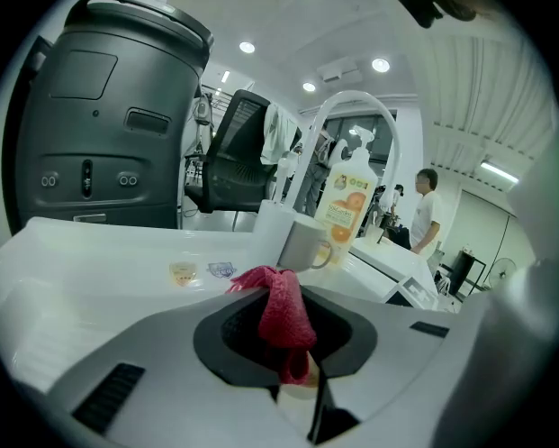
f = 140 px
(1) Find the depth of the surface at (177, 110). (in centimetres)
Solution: Its depth is about 27.8 centimetres.
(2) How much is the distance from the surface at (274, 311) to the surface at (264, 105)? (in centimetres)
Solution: 73.9 centimetres or so.
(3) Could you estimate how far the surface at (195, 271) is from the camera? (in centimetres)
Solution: Its depth is about 17.3 centimetres.
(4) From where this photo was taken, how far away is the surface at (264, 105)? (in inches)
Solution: The camera is 19.9 inches from the surface at (264, 105).
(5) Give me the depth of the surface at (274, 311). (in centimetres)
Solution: The camera is 8.1 centimetres from the surface at (274, 311).
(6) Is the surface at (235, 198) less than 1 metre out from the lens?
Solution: yes
